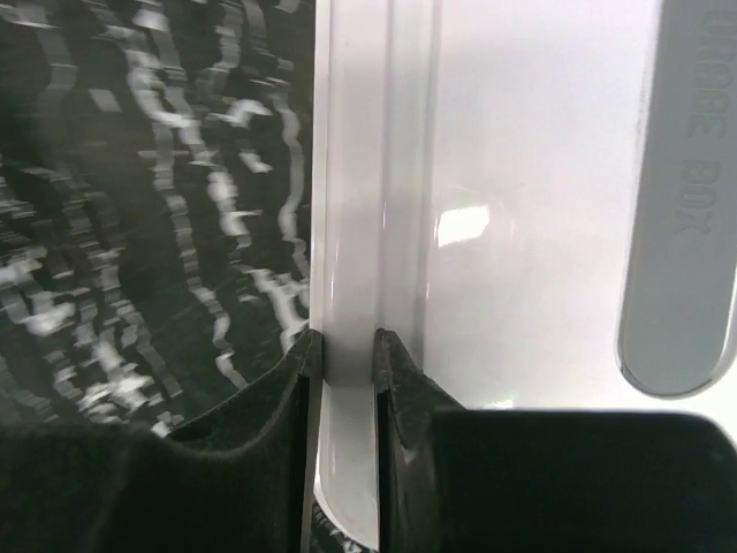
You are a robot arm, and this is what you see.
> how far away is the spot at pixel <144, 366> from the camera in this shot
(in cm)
about 25.3 centimetres
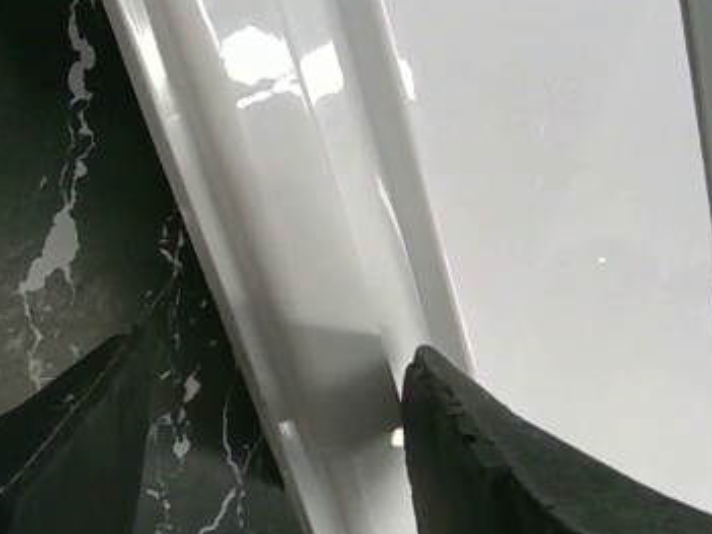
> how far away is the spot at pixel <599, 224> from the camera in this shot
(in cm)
about 15.9 centimetres
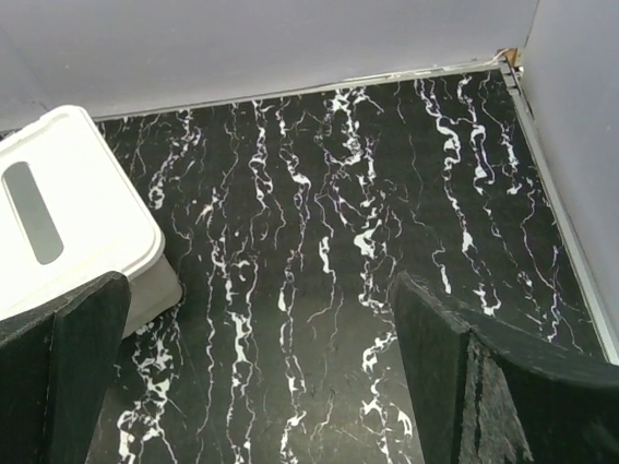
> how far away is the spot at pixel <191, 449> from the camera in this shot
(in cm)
about 51.2 centimetres
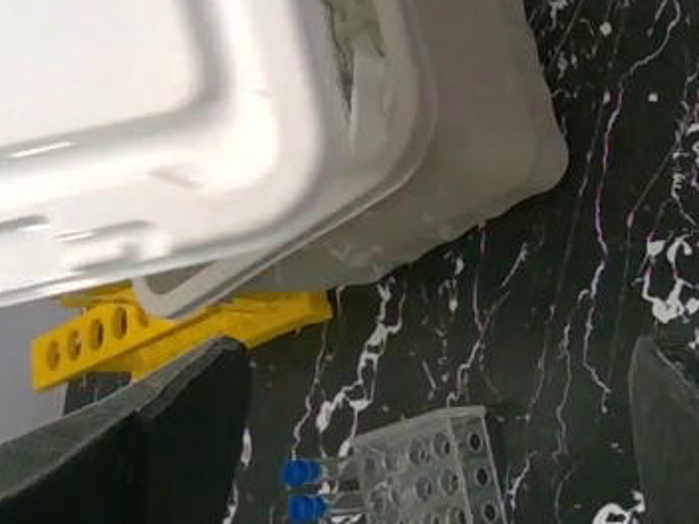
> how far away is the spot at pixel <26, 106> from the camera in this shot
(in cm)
about 23.3 centimetres
